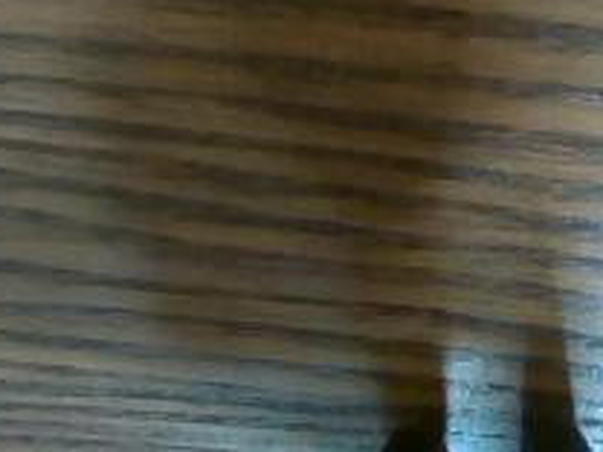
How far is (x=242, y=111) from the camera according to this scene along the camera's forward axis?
84 mm

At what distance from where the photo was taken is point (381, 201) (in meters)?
0.09

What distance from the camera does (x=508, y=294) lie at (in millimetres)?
88

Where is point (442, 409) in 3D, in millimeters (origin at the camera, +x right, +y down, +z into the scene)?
(14, 18, 95)

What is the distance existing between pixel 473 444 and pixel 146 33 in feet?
0.17

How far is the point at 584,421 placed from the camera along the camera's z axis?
3.66 inches

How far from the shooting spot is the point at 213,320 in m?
0.09

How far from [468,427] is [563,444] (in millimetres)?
12

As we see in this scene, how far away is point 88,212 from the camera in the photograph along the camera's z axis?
91 millimetres

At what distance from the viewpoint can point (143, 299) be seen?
9.4 cm

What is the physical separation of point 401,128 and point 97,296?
0.03 metres

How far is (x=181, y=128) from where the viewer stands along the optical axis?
86 millimetres

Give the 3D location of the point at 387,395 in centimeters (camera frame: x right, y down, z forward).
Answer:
(0.9, 1.7, 9.5)

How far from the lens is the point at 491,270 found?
0.09m

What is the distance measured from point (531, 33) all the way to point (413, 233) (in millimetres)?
22

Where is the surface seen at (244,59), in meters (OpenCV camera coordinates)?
(-0.005, -0.014, 0.082)

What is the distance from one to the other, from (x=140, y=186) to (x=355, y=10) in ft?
0.09
